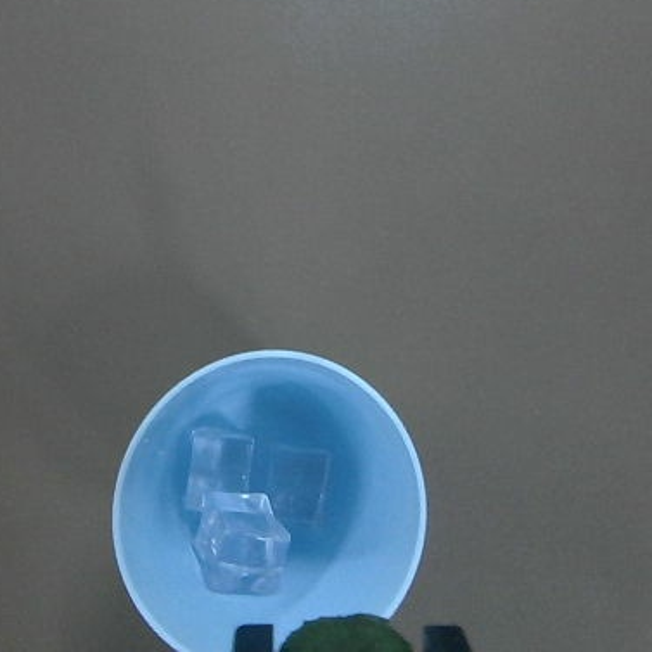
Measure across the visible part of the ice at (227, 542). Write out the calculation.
Real size: about 3.1 cm
Endpoints: (192, 541), (287, 545)
Apparent size = sqrt((287 - 192)^2 + (545 - 541)^2) = 95 px
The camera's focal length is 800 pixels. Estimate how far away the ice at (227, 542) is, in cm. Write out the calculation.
Distance = focal length * real size / apparent size = 800 * 3.1 / 95 = 26.1 cm
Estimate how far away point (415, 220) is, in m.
0.296
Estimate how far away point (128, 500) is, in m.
0.201
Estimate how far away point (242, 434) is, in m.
0.270
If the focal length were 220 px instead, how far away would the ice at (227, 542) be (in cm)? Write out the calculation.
Distance = focal length * real size / apparent size = 220 * 3.1 / 95 = 7.2 cm
